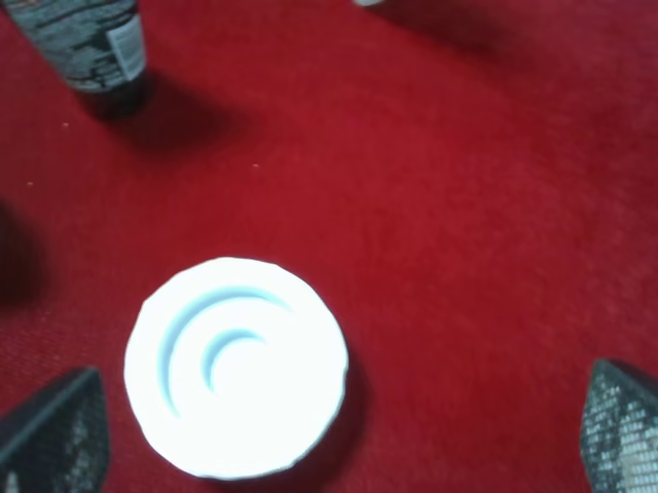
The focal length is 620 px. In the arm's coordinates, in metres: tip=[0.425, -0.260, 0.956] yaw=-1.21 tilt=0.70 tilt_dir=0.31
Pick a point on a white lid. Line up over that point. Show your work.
White lid: pixel (236, 351)
Going straight down, the gripper lands at: (308, 428)
Error right in the image ≈ -0.036 m
Error up in the image ≈ 0.038 m
Image right, in the arm's axes = (cos(yaw), sin(yaw)) = (cos(-1.21), sin(-1.21)) = (0.353, -0.936)
Image up, in the arm's axes = (-sin(yaw), cos(yaw)) = (0.936, 0.353)
Move = error right × image right + error up × image up = -0.036 × (0.353, -0.936) + 0.038 × (0.936, 0.353) = (0.023, 0.047) m
Goal = tip + move = (0.425, -0.260) + (0.023, 0.047) = (0.448, -0.213) m
Distance to move = √(0.023² + 0.047²) = 0.052 m
Lined up before the move (within 0.02 m)? 0.052 ≥ 0.02, so no
